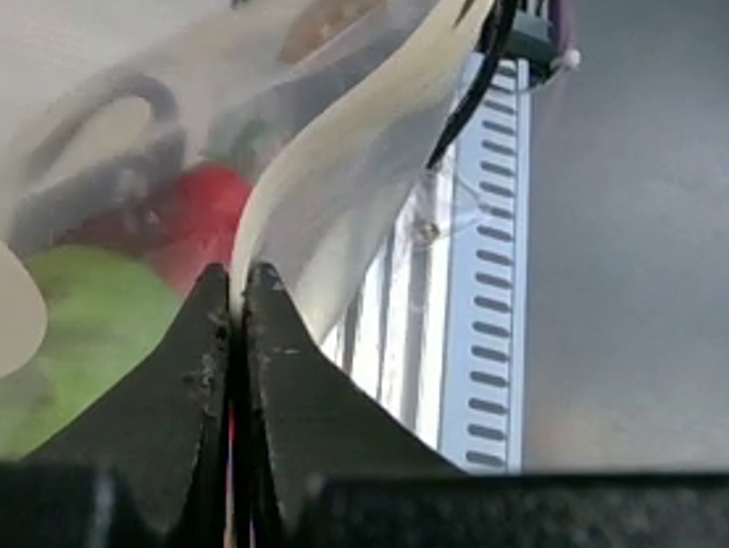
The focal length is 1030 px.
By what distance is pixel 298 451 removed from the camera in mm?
85

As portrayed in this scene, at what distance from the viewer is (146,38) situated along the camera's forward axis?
0.432 metres

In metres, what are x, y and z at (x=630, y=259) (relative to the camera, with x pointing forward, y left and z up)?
(0.518, -0.128, 0.008)

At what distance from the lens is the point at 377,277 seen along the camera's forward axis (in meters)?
0.450

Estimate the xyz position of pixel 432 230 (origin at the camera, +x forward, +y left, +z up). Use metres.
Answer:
(0.470, -0.030, 0.020)

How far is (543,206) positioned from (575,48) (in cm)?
9.3

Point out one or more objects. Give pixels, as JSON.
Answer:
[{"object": "zipper", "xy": [367, 109]}]

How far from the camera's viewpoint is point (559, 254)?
500 millimetres

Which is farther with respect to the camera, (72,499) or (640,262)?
(640,262)

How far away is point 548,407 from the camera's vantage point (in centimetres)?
47.2

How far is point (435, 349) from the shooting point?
454mm

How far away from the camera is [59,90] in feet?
1.335

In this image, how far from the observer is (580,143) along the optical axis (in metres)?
0.526

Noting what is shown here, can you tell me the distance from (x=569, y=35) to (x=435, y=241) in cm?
14.8

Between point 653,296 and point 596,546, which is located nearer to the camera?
point 596,546

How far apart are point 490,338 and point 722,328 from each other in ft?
0.445
